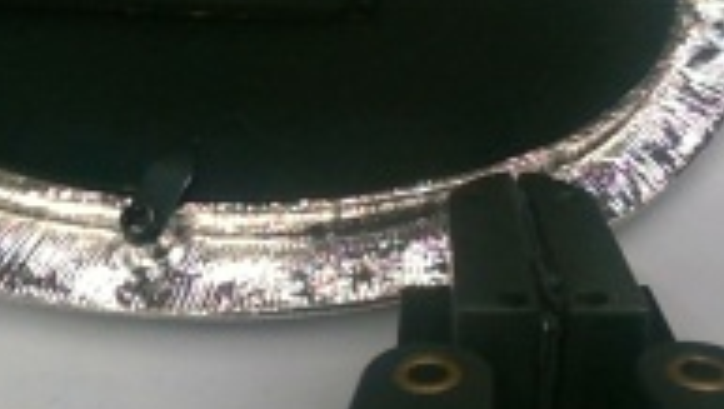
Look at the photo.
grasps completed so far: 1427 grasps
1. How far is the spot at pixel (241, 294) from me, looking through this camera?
94 mm
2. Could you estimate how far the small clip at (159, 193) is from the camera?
96 mm
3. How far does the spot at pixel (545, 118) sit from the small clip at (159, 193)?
48 mm
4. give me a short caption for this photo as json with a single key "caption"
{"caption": "black gripper at the shiny silver rim of a dark-backed oval object"}
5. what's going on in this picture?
a black gripper is up against the edge of a round or oval object with a dark center and a shiny silver rim, lying on a pale surface.
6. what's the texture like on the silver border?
it's shiny and finely ridged, with dark, blotchy patches.
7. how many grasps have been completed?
1427 grasps
